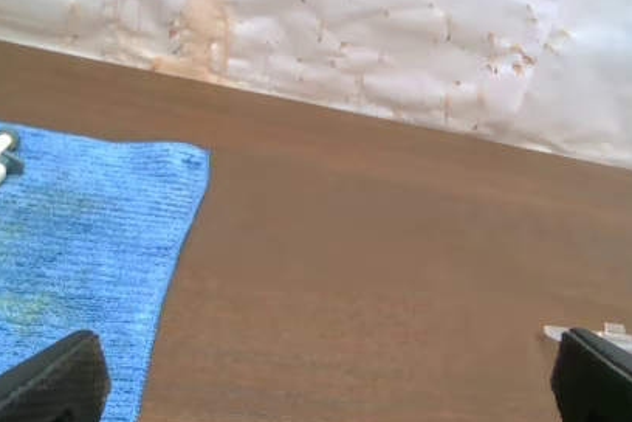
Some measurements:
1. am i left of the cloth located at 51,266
No.
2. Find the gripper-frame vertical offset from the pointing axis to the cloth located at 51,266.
116 millimetres down.
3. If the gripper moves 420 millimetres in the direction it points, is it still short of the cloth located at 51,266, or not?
No.
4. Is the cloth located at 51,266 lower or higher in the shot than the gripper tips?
Higher.
